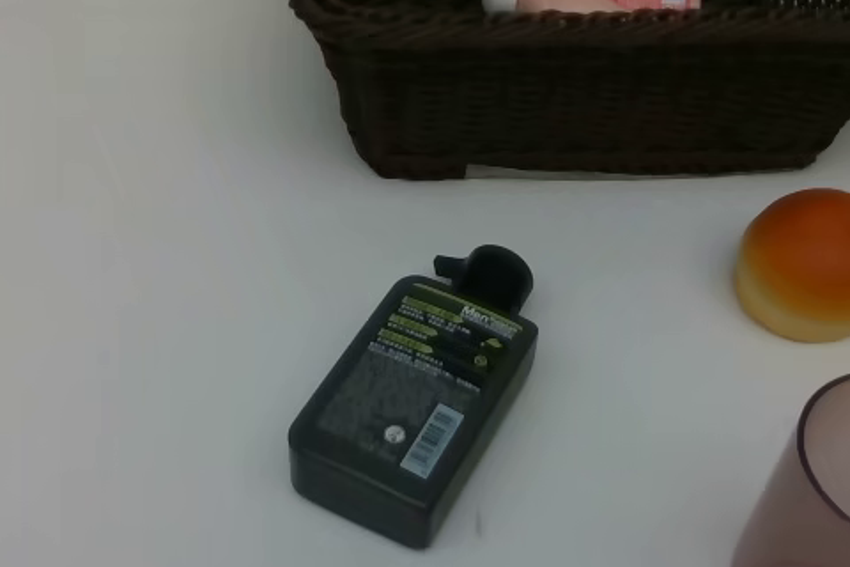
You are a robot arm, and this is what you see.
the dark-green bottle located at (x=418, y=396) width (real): 0.07m
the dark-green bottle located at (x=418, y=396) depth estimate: 0.41m
